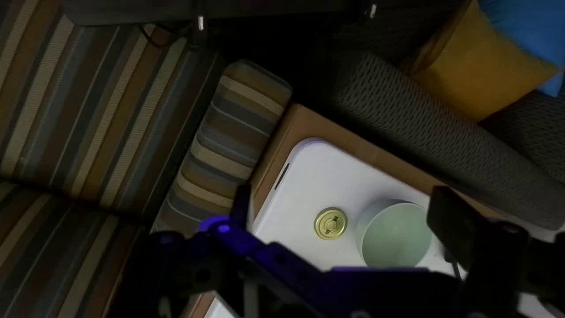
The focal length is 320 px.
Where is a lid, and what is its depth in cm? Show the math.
Location: (331, 223)
Opposite edges: (330, 207), (330, 240)
Apparent size = 240 - 207 = 33 px
Real size ≈ 6.8 cm
Depth = focal length × real size / apparent size = 320 × 6.8 / 33 = 65.9 cm
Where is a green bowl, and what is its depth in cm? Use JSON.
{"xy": [397, 236], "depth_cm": 66.5}
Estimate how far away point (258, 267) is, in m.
0.089
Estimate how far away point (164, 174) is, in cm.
80.0
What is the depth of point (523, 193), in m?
0.832
